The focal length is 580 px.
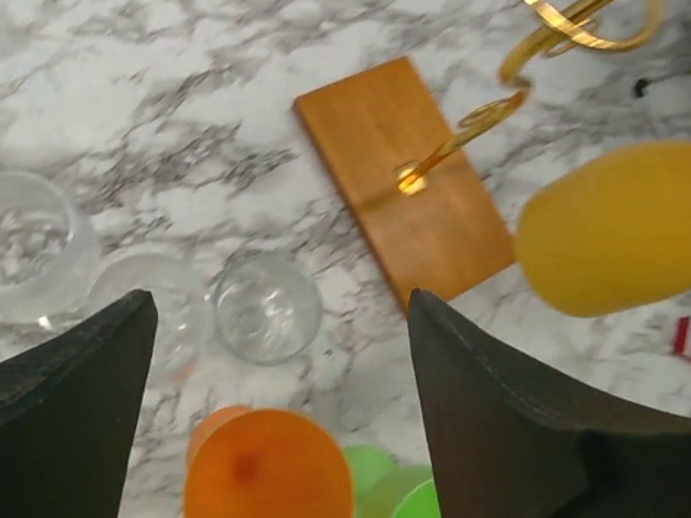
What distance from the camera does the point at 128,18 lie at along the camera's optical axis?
18.89 inches

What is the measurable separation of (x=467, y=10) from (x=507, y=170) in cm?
17.4

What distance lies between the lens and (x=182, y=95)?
18.85 inches

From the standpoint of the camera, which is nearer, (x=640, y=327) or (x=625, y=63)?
(x=640, y=327)

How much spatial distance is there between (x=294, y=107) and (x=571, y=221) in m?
0.28

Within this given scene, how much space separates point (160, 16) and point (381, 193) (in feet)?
0.82

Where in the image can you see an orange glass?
(265,488)

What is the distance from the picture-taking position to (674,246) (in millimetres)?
260

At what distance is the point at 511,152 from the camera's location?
558mm

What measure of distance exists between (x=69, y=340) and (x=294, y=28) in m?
0.48

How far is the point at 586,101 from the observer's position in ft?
1.96

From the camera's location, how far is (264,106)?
49.7cm

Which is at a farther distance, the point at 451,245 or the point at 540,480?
the point at 451,245

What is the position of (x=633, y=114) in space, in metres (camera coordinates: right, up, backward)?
(0.300, 0.151, -0.610)

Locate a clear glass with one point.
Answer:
(265,309)

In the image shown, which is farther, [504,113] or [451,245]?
[451,245]

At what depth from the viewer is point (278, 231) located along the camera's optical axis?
0.48 meters

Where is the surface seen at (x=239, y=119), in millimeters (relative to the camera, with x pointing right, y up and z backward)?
(-92, 121, -488)

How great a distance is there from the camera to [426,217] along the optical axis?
0.49 m
